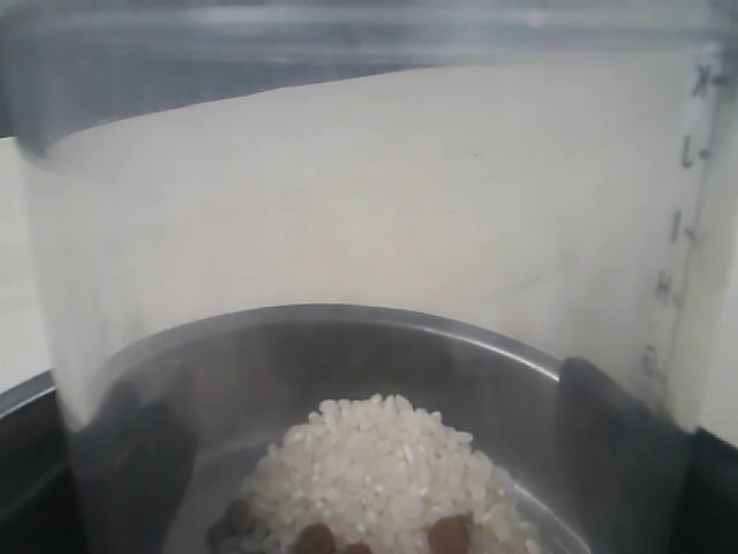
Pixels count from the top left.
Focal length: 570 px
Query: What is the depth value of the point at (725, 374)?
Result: around 22.4cm
